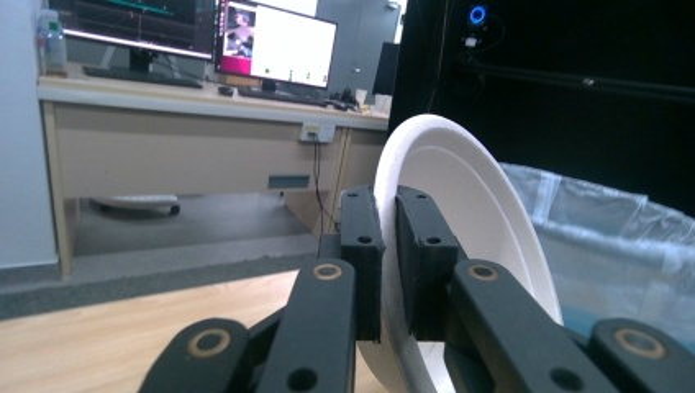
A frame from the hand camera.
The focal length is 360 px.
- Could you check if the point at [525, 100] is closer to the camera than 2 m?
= yep
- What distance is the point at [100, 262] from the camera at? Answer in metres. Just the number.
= 1.45
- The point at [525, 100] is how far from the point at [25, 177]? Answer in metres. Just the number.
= 1.78
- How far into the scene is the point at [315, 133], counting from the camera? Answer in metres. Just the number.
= 1.69
